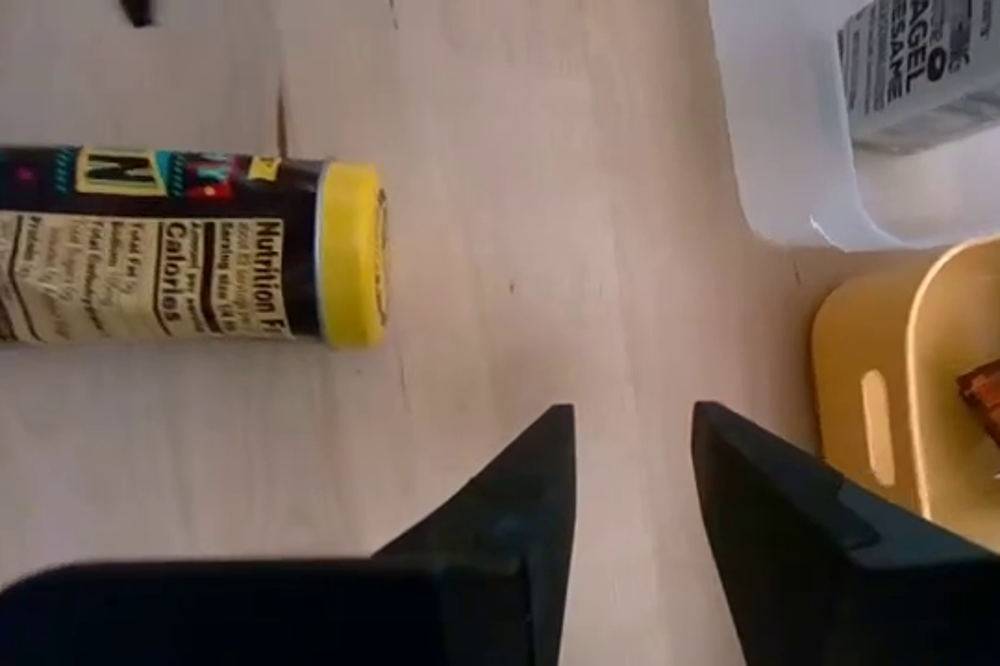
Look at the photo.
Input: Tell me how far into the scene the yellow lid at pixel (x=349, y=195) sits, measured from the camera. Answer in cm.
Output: about 14.2 cm
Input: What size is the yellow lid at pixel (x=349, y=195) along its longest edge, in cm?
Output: about 4.4 cm
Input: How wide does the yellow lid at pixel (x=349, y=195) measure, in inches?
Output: about 0.6 in
